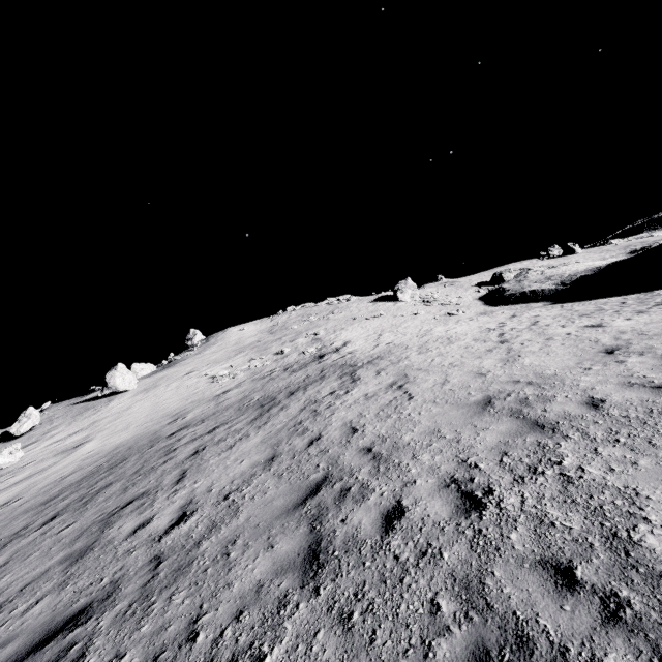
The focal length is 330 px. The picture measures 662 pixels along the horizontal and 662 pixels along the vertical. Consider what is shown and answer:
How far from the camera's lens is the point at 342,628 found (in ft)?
10.3

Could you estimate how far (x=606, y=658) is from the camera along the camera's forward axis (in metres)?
2.16

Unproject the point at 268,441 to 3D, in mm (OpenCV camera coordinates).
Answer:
(-1790, 3151, 9469)

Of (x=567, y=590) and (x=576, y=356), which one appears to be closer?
(x=567, y=590)

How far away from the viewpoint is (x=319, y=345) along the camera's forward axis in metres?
28.5

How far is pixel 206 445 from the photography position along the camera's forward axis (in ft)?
36.7

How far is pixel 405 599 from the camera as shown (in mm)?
3186

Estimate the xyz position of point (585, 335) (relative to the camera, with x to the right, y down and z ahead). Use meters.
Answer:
(8.53, 0.16, 11.08)

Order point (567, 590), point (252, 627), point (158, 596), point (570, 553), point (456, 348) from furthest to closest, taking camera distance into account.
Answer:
point (456, 348), point (158, 596), point (252, 627), point (570, 553), point (567, 590)

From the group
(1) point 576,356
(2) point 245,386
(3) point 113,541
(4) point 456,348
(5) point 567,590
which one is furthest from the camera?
(2) point 245,386

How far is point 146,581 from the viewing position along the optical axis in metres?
5.12

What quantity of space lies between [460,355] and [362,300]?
3804 cm

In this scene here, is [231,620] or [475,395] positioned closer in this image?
[231,620]

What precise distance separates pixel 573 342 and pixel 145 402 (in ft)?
83.4

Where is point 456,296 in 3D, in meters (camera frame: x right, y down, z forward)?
(16.30, -4.50, 42.94)

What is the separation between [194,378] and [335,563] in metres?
26.3

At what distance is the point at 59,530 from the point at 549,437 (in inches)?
454

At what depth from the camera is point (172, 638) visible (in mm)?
3773

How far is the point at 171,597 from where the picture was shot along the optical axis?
451cm

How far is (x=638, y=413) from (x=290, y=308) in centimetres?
5518

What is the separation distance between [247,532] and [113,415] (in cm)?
2214

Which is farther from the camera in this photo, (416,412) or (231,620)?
(416,412)

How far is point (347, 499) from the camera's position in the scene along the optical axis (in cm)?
529
